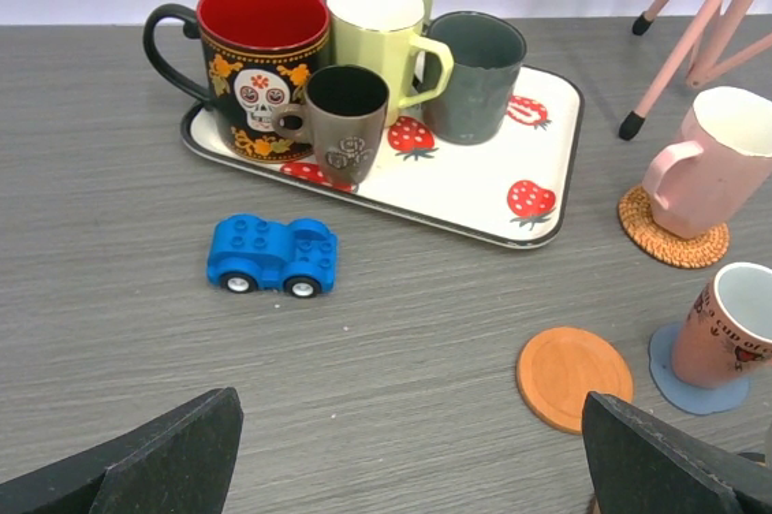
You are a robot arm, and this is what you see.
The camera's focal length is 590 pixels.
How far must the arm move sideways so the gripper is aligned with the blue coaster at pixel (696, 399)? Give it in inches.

Something like 8.5 inches right.

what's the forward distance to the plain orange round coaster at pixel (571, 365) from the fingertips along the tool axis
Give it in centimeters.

Still 18.8 centimeters.

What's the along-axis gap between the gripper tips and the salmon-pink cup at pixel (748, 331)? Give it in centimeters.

Approximately 16.4 centimeters.

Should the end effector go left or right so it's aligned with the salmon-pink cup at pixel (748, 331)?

Right, that's it.

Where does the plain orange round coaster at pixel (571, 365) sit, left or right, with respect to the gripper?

Right, judging by the image.

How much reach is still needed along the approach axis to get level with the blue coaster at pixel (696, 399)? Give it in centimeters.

The blue coaster at pixel (696, 399): 16.8 centimeters.

